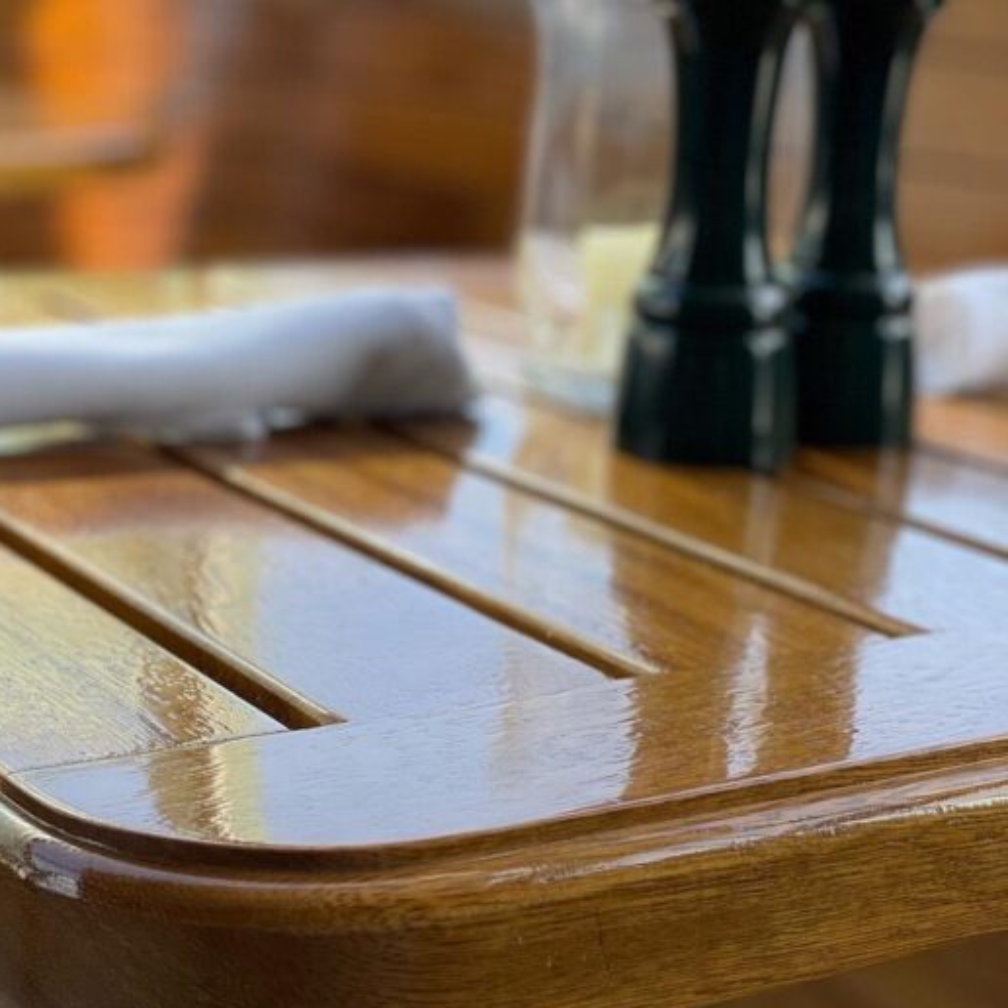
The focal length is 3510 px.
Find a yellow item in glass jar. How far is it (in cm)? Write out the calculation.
Position in the image: (610, 286)
Edges: (592, 368), (624, 225)
Size in the image = √((624 − 592)² + (368 − 225)²) = 147 px
Actual size ≈ 5.0 cm
Distance from the camera = focal length × actual size / size in the image = 3510 × 5.0 / 147 = 119.4 cm
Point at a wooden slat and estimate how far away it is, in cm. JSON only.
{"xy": [249, 585], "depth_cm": 94.6}
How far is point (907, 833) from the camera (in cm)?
81.0
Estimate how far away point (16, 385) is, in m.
1.075
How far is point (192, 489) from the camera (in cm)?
105.0
